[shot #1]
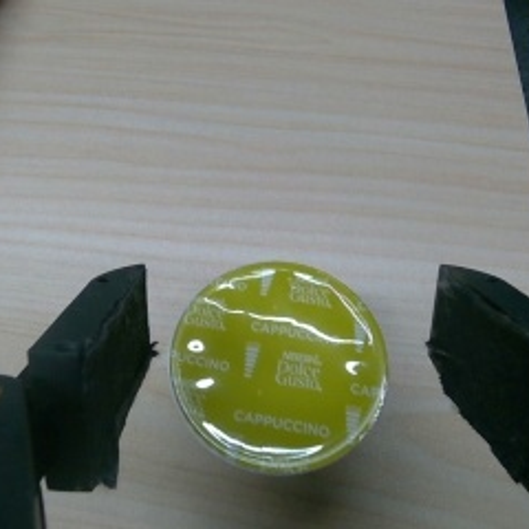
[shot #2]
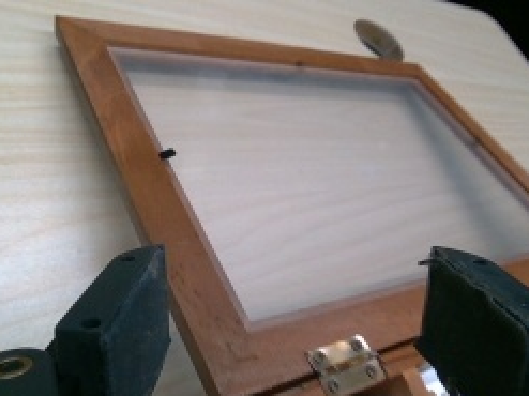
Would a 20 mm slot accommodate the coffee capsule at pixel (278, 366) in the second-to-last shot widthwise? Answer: No.
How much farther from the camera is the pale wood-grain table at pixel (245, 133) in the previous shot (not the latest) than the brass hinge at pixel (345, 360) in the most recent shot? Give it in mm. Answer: 55 mm.
